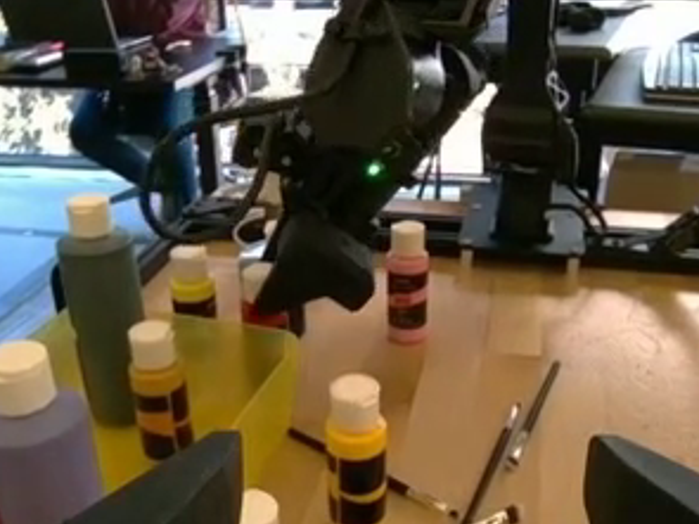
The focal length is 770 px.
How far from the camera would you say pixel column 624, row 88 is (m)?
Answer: Approximately 1.200 m.
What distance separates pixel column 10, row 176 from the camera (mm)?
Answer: Approximately 3753 mm.
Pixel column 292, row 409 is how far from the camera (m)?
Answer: Approximately 0.563 m.
